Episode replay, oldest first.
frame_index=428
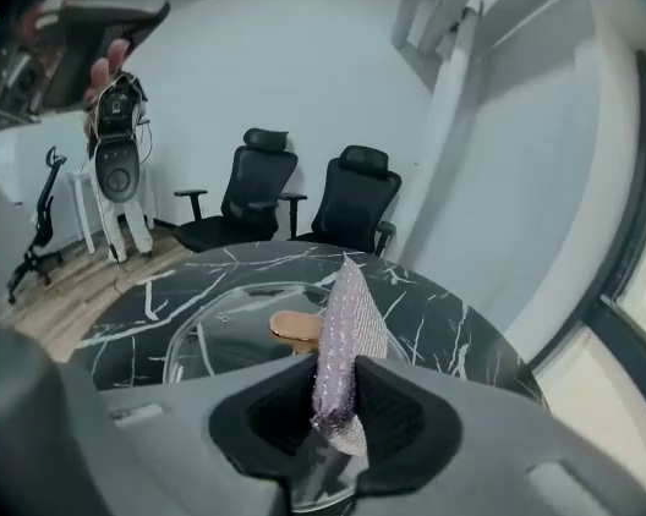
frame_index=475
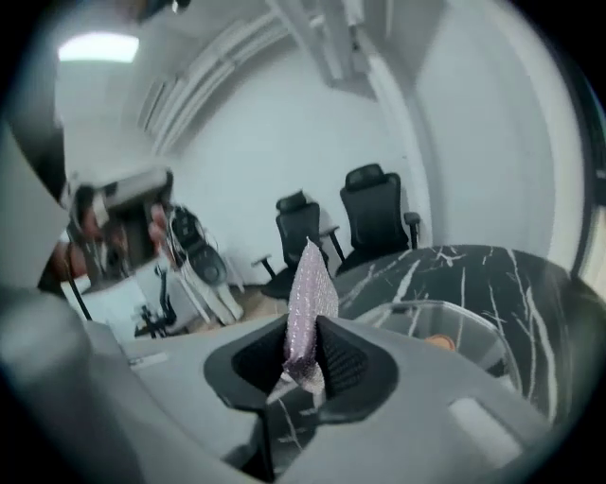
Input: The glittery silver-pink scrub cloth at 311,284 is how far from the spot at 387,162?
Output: Somewhere around 1345 mm.
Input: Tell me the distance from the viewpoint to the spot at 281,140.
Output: Close to 1257 mm.
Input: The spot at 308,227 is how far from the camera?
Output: The camera is 1365 mm from the spot at 308,227.
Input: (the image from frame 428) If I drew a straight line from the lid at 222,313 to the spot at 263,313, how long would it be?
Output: Looks like 63 mm.
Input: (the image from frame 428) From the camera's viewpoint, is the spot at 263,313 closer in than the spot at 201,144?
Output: yes
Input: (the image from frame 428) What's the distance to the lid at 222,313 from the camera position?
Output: 254 mm or so.
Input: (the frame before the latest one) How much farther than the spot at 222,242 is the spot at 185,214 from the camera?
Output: Roughly 761 mm farther from the camera.
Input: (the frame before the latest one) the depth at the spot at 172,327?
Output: Maybe 207 mm.
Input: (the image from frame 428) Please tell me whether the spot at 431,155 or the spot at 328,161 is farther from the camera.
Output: Looks like the spot at 328,161.
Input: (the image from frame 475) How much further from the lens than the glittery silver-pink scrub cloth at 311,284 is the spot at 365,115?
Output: Around 824 mm deeper.
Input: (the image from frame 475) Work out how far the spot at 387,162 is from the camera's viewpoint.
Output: Around 1010 mm.
